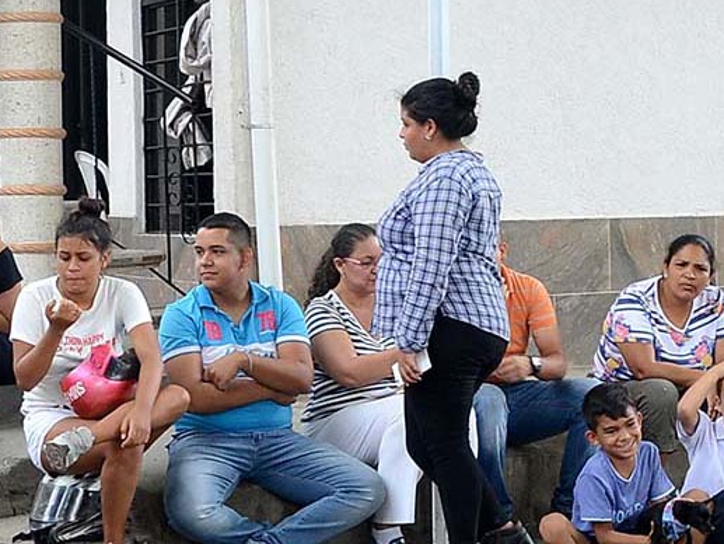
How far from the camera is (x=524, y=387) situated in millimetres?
7594

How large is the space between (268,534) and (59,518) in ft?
2.69

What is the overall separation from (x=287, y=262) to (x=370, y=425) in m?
1.81

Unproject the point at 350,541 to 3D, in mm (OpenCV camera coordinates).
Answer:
(-47, 1137, 7323)

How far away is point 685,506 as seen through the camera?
6.55 meters

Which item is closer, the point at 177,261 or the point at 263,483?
the point at 263,483

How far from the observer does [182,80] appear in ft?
36.4

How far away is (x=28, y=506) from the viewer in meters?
7.42

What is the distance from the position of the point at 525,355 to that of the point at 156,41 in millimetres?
4654

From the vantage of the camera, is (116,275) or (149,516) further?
(116,275)

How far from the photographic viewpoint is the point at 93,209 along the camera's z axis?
7396 millimetres

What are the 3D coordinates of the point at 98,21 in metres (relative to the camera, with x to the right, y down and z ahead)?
(-1.87, -1.77, 12.43)

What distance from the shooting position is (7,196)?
9.13 metres

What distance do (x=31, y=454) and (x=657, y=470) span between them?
2.48 meters

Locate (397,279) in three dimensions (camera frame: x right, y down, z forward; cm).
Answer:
(13, 3, 643)

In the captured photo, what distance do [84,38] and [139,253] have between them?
136 centimetres

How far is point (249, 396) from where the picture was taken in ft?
23.2

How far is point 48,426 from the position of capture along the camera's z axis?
6.90m

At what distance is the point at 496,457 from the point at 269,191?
2163mm

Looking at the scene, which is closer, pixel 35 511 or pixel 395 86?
pixel 35 511

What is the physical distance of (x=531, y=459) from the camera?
7742 millimetres
